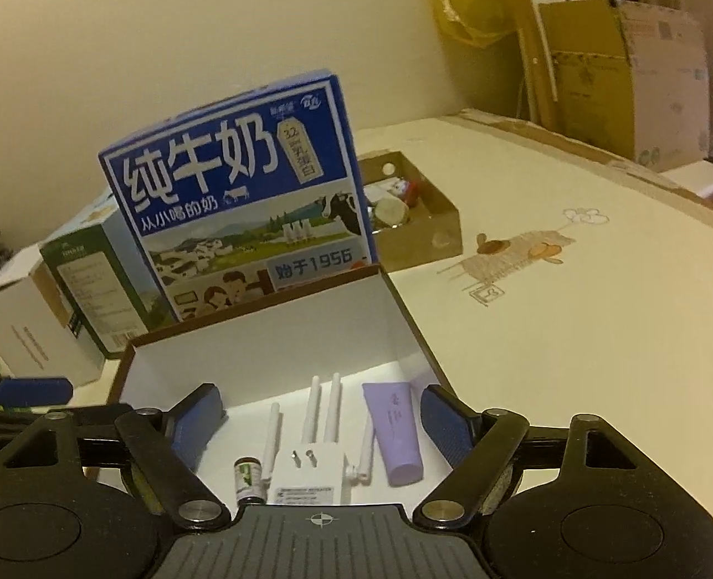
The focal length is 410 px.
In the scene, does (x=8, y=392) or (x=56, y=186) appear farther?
(x=56, y=186)

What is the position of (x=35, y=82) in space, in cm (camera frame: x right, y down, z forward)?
(-87.1, -58.4, 77.8)

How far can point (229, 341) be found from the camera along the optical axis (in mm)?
364

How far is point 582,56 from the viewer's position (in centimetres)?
72.9

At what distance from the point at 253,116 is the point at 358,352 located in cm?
23.9

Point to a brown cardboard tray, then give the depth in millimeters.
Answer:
(427, 225), 532 millimeters

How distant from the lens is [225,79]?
38.70 inches

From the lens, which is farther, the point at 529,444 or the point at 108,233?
the point at 108,233

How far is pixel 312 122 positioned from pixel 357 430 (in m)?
0.271

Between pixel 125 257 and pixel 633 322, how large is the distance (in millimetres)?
592

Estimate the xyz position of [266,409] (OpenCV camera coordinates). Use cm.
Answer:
(-8.9, 12.0, 39.7)

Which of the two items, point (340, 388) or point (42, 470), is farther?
point (340, 388)

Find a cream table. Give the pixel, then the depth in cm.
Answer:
[599,352], 36.5 cm

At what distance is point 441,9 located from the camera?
97.8 centimetres

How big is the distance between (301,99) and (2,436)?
31.3 cm

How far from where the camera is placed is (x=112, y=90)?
881mm

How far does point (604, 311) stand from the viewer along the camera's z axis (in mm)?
408

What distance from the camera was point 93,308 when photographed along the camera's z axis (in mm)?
470

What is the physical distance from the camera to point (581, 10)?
65.4 centimetres
